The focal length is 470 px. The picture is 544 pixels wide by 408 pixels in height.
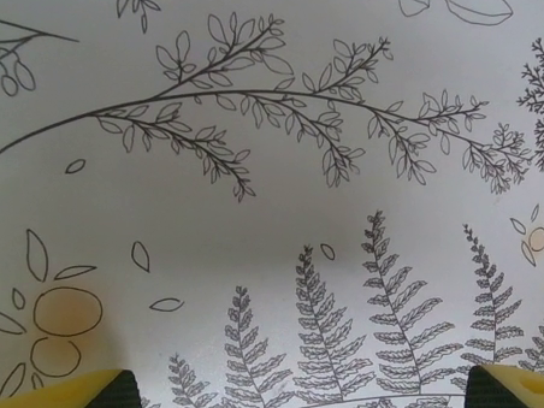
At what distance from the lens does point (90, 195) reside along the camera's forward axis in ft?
0.308

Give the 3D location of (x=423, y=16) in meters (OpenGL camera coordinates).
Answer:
(0.035, 0.044, -0.109)

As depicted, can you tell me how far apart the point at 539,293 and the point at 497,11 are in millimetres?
83

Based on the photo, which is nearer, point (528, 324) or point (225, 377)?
point (225, 377)

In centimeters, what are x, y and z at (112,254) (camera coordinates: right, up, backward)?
(-3.3, -1.0, -9.7)

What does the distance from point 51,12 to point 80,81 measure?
12mm

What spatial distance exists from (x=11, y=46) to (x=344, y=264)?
0.271 ft

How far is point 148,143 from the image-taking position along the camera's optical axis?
0.314ft

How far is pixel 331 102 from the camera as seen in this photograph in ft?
0.348

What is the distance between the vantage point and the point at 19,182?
0.090 meters

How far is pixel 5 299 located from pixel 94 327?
0.70 inches

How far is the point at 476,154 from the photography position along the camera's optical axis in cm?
12.1

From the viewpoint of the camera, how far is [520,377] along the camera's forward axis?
7.9 centimetres

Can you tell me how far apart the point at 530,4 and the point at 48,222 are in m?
0.125

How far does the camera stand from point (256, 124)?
0.102 m

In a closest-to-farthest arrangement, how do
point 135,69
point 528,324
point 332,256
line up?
point 135,69
point 332,256
point 528,324

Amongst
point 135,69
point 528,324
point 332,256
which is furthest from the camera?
point 528,324

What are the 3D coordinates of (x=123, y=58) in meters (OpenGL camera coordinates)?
(-0.028, 0.028, -0.091)

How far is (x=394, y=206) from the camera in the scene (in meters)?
0.116

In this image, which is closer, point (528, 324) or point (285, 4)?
point (285, 4)

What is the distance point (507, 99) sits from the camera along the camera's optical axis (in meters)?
0.121

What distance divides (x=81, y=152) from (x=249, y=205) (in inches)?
1.41
